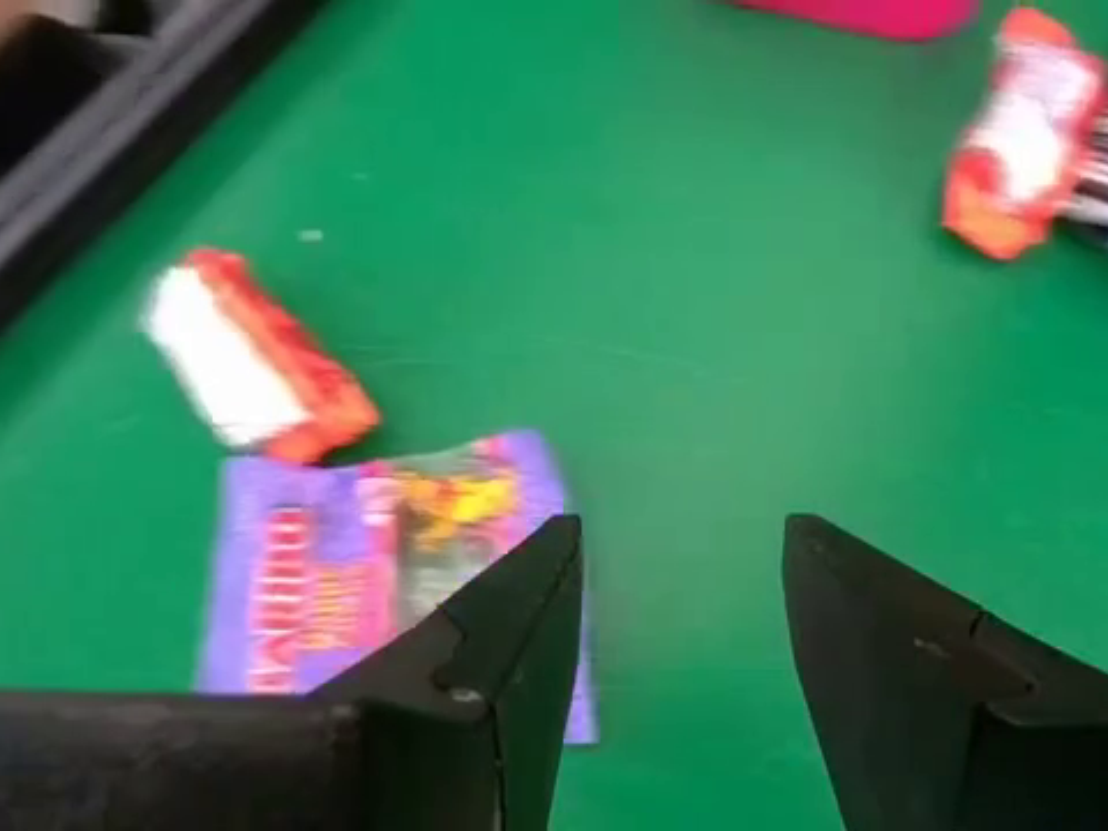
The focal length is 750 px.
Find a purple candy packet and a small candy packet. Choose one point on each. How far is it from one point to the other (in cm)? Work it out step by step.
Purple candy packet: at (354, 543), depth: about 18.4 cm
Small candy packet: at (1021, 153), depth: about 19.8 cm
Gap across the image: about 20.2 cm
Depth gap = 19.8 - 18.4 = 1.4 cm
Total distance = sqrt(gap across the image^2 + depth gap^2) = sqrt(20.2^2 + 1.4^2) = 20.2 cm
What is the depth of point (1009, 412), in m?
0.194
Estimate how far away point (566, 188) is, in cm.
23.0
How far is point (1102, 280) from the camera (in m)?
0.207
